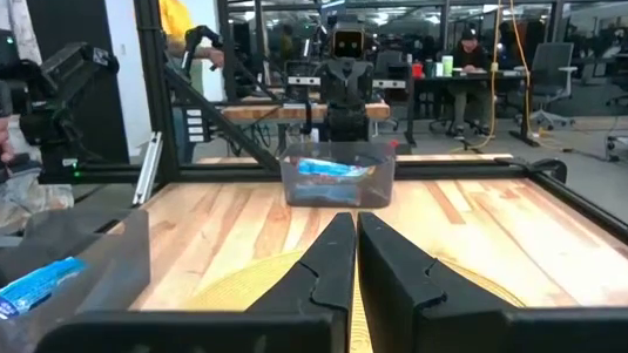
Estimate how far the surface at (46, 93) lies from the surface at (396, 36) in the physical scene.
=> about 4.642 metres
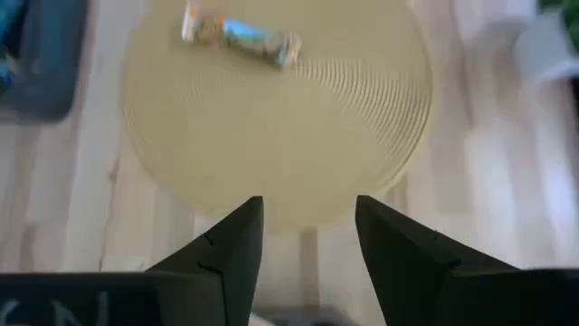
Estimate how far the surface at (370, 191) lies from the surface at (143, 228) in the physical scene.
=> about 0.244 metres
